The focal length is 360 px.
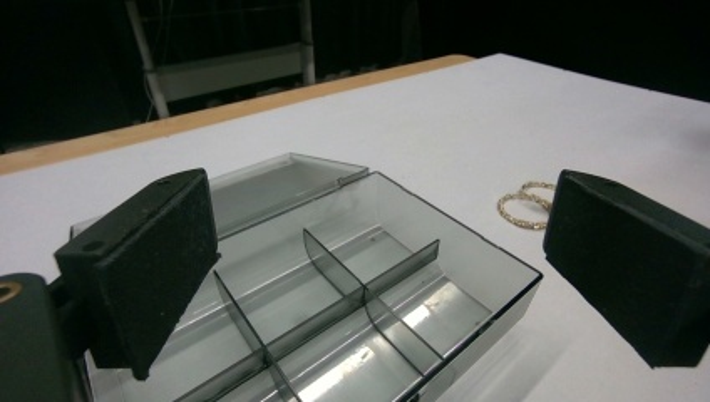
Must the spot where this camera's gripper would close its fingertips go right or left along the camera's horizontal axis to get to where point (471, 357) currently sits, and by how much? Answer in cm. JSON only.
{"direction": "right", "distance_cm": 4.4}

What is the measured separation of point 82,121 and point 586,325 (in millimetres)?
1807

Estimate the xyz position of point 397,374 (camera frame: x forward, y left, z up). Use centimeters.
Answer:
(17.9, -2.2, -8.6)

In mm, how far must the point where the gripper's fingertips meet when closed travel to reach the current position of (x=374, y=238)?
151

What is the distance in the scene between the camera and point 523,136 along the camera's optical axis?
39.9 centimetres

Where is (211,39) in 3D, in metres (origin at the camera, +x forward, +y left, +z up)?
(1.734, 0.681, 0.775)

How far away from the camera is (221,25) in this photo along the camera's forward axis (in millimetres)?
1727

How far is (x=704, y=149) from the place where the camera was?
0.373 meters

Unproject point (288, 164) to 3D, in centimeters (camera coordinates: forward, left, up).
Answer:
(34.6, 6.1, 3.4)

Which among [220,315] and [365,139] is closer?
[220,315]

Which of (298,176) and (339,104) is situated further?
(339,104)

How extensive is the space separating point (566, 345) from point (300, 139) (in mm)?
300

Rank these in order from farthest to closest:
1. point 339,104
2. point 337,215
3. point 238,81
1. point 238,81
2. point 339,104
3. point 337,215

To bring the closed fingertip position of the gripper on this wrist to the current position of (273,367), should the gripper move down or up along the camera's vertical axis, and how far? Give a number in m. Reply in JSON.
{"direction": "down", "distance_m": 0.069}

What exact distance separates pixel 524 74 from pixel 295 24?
1.602m

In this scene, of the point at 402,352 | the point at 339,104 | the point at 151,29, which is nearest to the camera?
the point at 402,352

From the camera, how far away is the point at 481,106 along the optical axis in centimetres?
46.9

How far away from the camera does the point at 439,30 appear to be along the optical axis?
1.415 metres

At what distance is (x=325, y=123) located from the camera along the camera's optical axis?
427 mm

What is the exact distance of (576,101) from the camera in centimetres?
48.8

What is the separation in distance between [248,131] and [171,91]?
1502mm

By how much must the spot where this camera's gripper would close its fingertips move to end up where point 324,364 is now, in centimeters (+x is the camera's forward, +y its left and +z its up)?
(7.0, 2.5, -7.6)

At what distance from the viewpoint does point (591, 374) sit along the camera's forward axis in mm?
179

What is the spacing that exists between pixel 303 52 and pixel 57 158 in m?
1.626

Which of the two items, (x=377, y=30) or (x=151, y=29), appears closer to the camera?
(x=151, y=29)

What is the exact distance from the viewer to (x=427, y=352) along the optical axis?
0.560 ft

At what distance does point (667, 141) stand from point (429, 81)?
0.989ft
